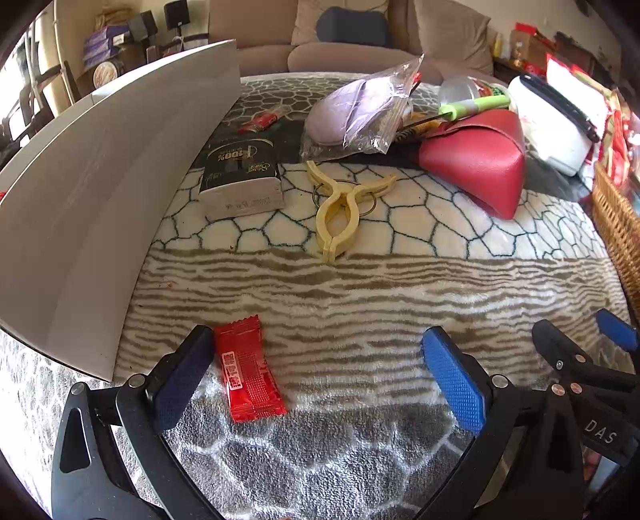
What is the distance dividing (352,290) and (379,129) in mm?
94

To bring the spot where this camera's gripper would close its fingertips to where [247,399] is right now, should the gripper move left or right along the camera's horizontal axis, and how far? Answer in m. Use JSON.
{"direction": "left", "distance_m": 0.029}

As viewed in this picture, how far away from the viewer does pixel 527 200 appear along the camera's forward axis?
7.06 inches

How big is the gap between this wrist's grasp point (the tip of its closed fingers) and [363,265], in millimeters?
40

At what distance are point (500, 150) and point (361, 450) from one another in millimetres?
186

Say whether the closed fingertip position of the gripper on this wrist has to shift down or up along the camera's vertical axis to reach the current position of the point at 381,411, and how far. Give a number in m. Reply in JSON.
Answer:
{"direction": "down", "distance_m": 0.031}

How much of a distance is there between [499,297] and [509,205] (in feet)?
0.23

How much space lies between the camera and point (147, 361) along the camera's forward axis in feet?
0.32

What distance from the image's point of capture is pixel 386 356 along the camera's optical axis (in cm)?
10.5

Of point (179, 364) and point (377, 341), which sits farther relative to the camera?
point (377, 341)

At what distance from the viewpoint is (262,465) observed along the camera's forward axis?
7.4cm

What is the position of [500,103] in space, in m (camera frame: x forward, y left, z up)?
(0.170, -0.195, 0.166)

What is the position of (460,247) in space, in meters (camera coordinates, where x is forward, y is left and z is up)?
(0.142, -0.093, 0.007)

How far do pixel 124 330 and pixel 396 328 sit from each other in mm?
150

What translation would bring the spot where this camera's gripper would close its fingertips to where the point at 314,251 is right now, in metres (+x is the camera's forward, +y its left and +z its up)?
(0.009, 0.002, 0.039)

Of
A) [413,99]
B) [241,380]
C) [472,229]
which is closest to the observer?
[241,380]

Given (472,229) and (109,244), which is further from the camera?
(472,229)

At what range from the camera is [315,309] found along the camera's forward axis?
0.12 meters

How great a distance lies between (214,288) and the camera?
12.5cm

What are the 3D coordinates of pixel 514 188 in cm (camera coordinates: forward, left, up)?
(12.4, -13.3, 4.8)

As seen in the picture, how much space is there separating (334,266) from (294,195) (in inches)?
2.56

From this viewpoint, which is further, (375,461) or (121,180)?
(121,180)

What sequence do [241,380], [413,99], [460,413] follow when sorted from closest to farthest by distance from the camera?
[460,413] < [241,380] < [413,99]

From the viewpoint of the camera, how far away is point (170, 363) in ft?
0.24

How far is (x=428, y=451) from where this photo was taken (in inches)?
2.97

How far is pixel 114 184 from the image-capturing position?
95mm

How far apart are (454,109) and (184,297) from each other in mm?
248
